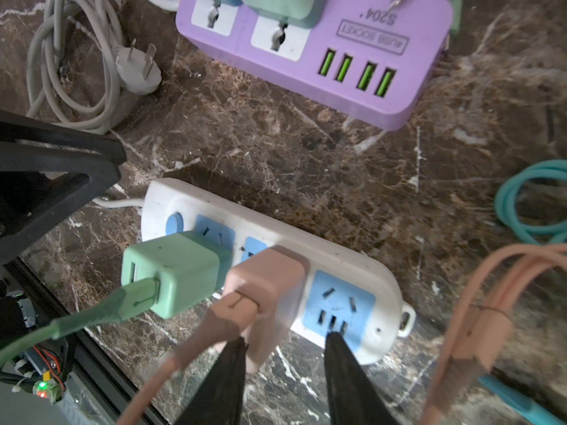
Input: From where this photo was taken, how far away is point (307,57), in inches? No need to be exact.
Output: Depth: 5 inches.
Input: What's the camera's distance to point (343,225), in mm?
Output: Looks like 154 millimeters.
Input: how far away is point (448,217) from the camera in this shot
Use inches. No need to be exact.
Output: Point (448,217) sits about 5 inches away.
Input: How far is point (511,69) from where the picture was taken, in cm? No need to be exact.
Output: 12 centimeters or so.
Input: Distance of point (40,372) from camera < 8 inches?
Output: No.
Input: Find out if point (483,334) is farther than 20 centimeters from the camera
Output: No.
